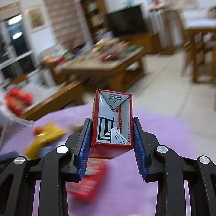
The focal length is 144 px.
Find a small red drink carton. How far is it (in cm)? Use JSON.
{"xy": [112, 119], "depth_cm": 10.8}
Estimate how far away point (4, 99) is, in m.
1.16
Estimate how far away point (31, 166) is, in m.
0.06
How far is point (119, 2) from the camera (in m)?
3.57
